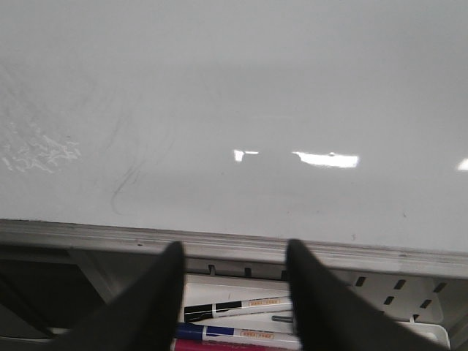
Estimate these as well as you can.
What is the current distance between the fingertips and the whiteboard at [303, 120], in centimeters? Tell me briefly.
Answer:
About 15.6 centimetres.
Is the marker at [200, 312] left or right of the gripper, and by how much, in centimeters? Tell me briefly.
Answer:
Maybe 3.7 centimetres to the left.
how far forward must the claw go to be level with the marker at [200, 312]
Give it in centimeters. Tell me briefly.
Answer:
Looks like 21.3 centimetres.
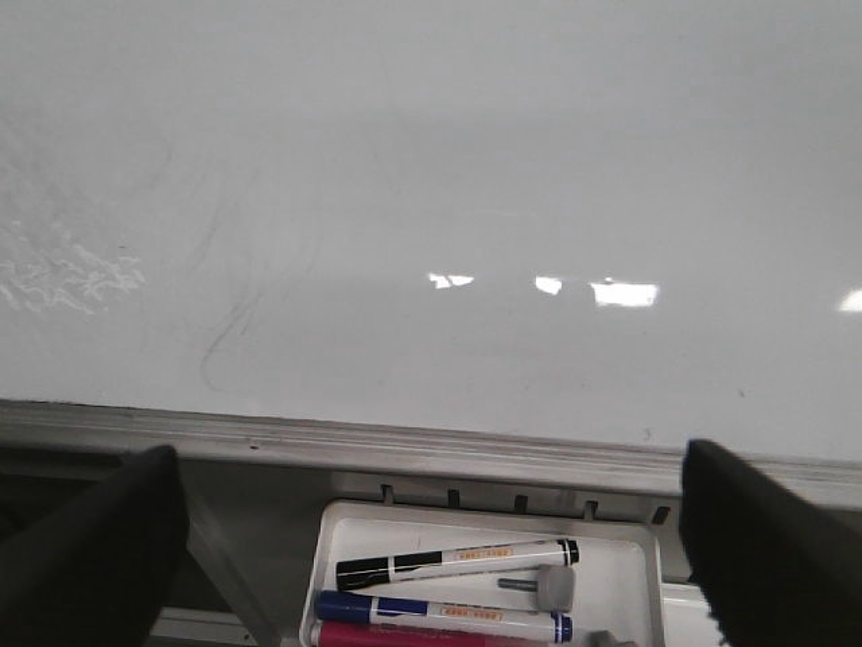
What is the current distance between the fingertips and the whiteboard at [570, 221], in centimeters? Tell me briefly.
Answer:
About 15.8 centimetres.
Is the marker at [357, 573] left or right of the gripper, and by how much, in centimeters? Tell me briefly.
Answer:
Maybe 4.4 centimetres to the left.
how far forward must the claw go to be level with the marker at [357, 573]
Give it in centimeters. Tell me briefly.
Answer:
Looks like 21.4 centimetres.
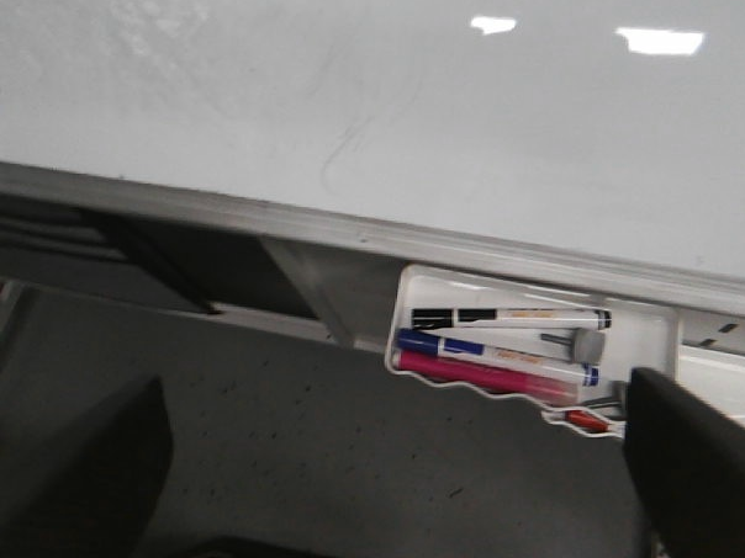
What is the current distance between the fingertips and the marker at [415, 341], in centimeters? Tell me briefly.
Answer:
About 33.0 centimetres.
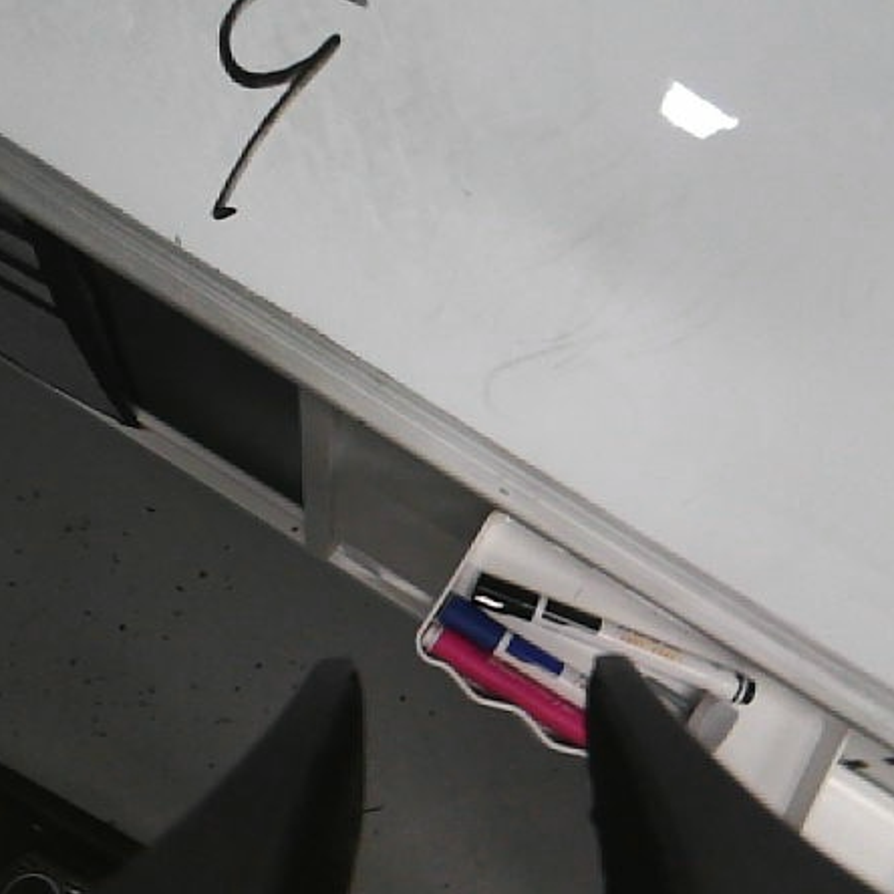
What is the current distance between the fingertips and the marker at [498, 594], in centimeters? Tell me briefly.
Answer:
About 36.2 centimetres.
